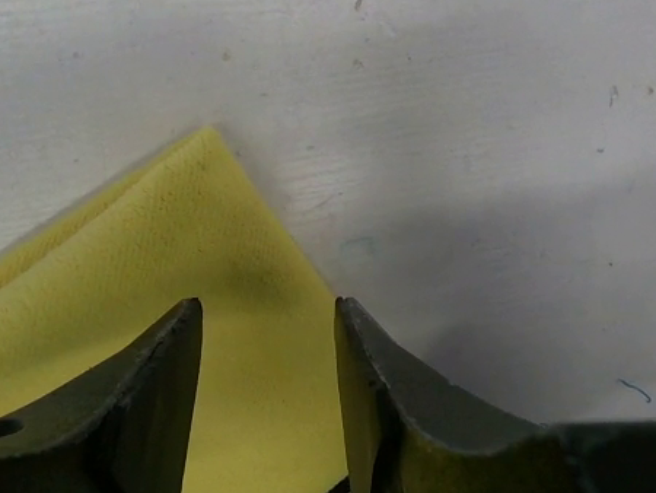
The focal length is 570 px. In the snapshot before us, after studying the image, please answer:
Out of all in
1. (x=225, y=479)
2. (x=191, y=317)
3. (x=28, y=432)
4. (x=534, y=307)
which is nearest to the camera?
(x=28, y=432)

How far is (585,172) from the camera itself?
8.49 inches

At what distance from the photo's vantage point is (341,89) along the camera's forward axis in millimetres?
183

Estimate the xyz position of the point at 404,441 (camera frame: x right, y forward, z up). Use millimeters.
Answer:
(9, 67, -22)

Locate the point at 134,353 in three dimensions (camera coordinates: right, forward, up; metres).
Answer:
(-0.035, 0.103, -0.019)

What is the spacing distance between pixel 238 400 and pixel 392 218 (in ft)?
0.278

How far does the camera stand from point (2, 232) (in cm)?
17.4

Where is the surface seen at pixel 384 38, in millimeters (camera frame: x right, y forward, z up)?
(18, 180, 67)

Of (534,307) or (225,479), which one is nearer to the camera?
(225,479)

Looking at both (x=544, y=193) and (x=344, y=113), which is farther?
(x=544, y=193)

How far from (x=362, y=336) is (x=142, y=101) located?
0.346 ft

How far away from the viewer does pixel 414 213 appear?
20.5 centimetres

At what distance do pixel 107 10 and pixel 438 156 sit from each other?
0.382 ft

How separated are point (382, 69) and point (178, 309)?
0.344 ft

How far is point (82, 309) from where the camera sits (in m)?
0.177

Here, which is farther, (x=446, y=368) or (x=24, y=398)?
(x=446, y=368)

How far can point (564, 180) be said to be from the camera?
215 millimetres

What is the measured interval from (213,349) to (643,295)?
0.178 metres

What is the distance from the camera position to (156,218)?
17.5 centimetres

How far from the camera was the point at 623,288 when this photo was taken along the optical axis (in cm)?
23.9

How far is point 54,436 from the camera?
0.218 ft

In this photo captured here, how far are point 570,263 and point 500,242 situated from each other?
3.3 cm

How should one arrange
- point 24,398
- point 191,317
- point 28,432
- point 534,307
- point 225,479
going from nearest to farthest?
point 28,432, point 191,317, point 24,398, point 225,479, point 534,307
